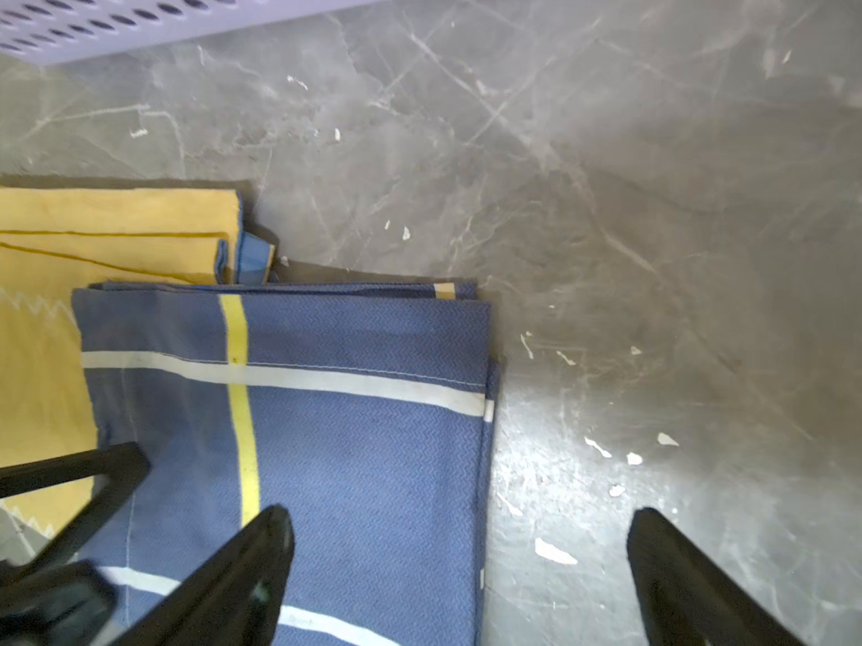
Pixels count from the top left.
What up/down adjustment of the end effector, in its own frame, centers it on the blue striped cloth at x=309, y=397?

Move the gripper 2.0 centimetres down.

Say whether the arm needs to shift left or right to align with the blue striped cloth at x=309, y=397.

Looks like left.

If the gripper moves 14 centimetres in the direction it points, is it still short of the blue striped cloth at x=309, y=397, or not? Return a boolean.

false

